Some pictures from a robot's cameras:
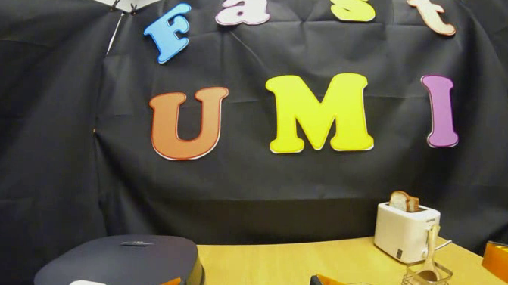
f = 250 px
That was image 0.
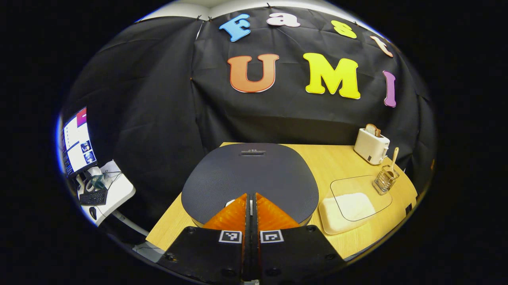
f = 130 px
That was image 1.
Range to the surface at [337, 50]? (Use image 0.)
Its depth is about 741 millimeters.

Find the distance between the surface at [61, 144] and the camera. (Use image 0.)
The depth is 711 millimeters.

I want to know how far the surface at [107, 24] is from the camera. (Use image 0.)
It's about 928 millimeters away.

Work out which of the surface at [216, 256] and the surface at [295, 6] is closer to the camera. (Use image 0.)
The surface at [216, 256], by the look of it.

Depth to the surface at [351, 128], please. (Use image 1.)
Its depth is about 571 millimeters.

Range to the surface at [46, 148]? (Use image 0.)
The depth is 655 millimeters.

